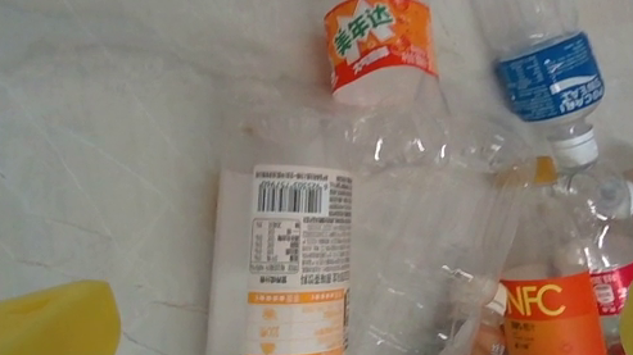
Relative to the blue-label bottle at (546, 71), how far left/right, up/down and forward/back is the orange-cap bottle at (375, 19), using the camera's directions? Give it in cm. left by 11.3 cm, up by 1.7 cm and back by 8.4 cm
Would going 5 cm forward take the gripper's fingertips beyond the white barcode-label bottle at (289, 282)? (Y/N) N
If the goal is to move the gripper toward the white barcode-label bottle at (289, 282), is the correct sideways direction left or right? left
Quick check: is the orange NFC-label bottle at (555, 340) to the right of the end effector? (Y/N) Y
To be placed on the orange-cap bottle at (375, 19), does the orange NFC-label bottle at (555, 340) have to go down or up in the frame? up
